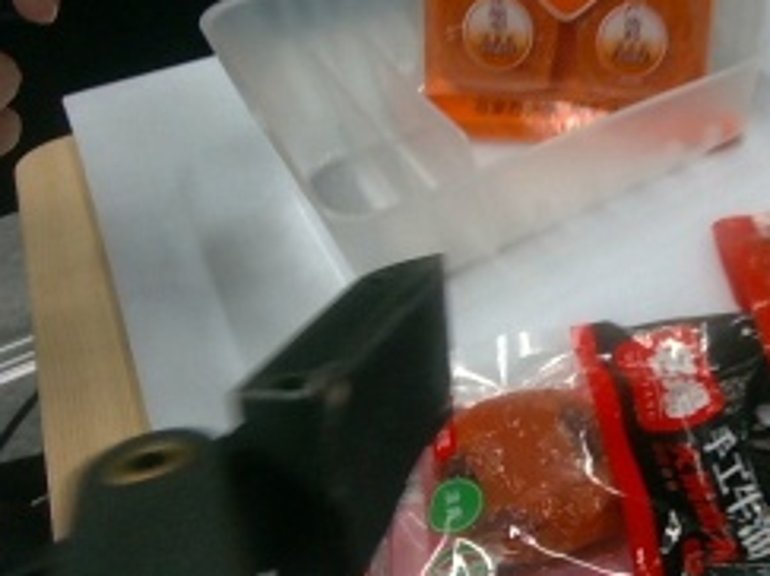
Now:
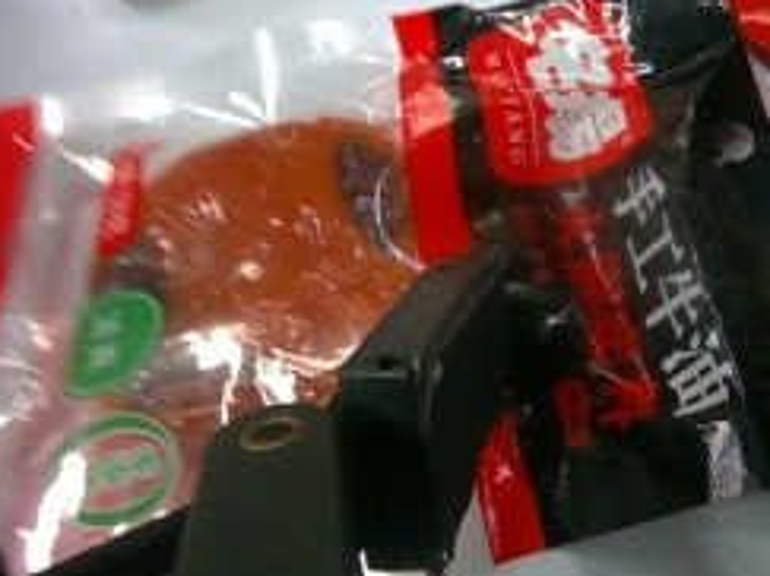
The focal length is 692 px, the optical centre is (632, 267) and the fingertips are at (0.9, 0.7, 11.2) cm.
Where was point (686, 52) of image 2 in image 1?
[736, 359]
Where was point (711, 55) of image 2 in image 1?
[750, 363]
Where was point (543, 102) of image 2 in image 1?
[661, 385]
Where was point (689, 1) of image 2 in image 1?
[737, 332]
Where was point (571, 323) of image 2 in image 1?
[686, 509]
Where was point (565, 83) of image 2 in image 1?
[671, 373]
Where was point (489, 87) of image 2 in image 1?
[633, 374]
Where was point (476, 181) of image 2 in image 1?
[632, 429]
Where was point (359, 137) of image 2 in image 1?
[569, 401]
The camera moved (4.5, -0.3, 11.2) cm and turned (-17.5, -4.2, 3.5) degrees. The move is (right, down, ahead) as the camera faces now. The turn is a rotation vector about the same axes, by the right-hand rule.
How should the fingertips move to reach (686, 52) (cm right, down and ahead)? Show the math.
In image 1: (736, 359)
Lens distortion: small
With the camera's turn undone = (736, 359) rotated by (17.5, 4.2, -3.5) degrees = (789, 137)
Parallax in x = 789 − 686 = 103 px
Pixels from centre = 789 − 632 = 157 px
Depth = (focal length × move right − pixels from centre × move ahead) / parallax = (692 × 4.5 − 157 × 11.2) / 103 = (3114 − 1758.4) / 103 = 1355.6 / 103 = 13.2 cm
Right of the camera = (x − centre x) × depth / focal length = (686 − 632) × 13.2 / 692 = 1.0 cm
Down from the camera = (y − centre y) × depth / focal length = (52 − 267) × 13.2 / 692 = -4.1 cm
From the fingertips = (right, down, depth) − fingertips = (1.0, -4.1, 13.2) − (0.9, 0.7, 11.2) = (0.1, -4.8, 2.0) cm
Between the fingers? no
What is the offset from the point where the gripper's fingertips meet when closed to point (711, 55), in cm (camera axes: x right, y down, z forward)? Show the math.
In image 1: (750, 363)
Lens distortion: small
With the camera's turn undone = (750, 363) rotated by (17.5, 4.2, -3.5) degrees = (803, 141)
Parallax in x = 803 − 711 = 92 px
Pixels from centre = 803 − 632 = 171 px
Depth = (focal length × move right − pixels from centre × move ahead) / parallax = (692 × 4.5 − 171 × 11.2) / 92 = (3114 − 1915.2) / 92 = 1198.8 / 92 = 13.0 cm
Right of the camera = (x − centre x) × depth / focal length = (711 − 632) × 13.0 / 692 = 1.5 cm
Down from the camera = (y − centre y) × depth / focal length = (55 − 267) × 13.0 / 692 = -4.0 cm
From the fingertips = (right, down, depth) − fingertips = (1.5, -4.0, 13.0) − (0.9, 0.7, 11.2) = (0.6, -4.7, 1.8) cm
Between the fingers? no
